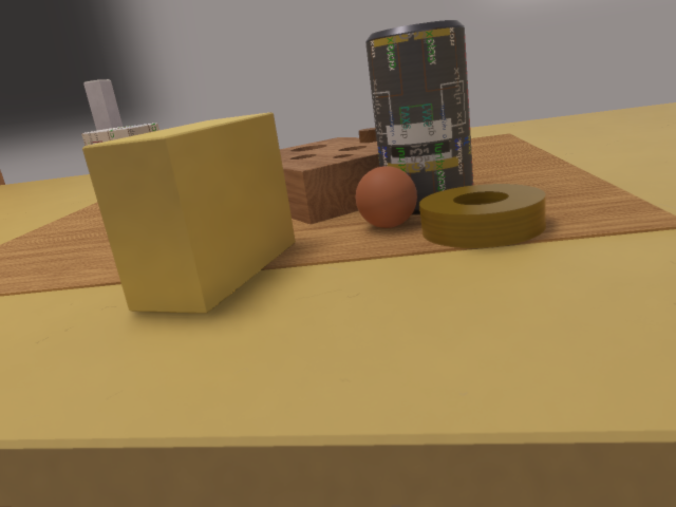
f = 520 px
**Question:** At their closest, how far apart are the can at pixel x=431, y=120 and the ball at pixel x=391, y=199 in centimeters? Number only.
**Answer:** 0.4

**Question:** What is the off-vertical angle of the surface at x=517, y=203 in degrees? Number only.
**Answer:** 89

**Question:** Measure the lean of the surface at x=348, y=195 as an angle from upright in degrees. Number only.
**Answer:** 0

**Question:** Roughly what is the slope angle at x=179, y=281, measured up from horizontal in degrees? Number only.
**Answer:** 90

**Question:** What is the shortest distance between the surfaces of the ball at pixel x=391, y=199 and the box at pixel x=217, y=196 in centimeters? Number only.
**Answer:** 4.3

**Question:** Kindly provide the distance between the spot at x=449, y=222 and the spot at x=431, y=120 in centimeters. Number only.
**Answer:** 8.6

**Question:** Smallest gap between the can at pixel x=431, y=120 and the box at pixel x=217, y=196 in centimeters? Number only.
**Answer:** 7.8

